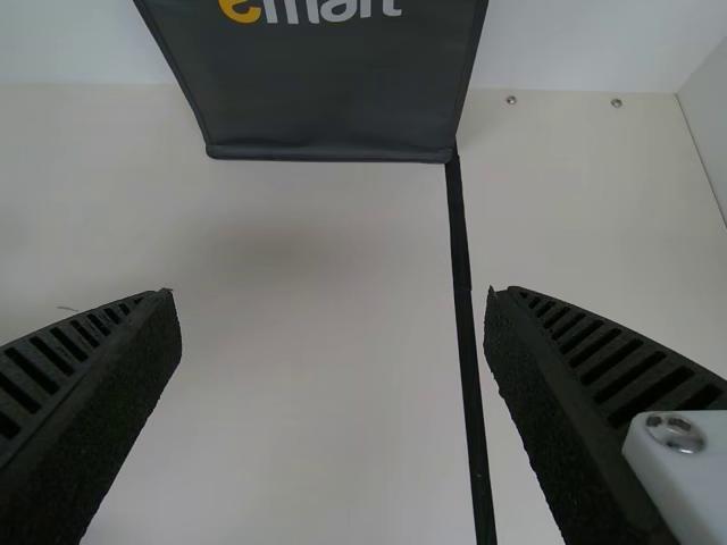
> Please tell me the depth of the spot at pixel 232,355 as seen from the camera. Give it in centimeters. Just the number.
43.5
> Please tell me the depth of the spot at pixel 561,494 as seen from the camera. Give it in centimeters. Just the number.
7.4
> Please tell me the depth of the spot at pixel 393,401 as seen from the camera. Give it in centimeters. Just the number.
41.8
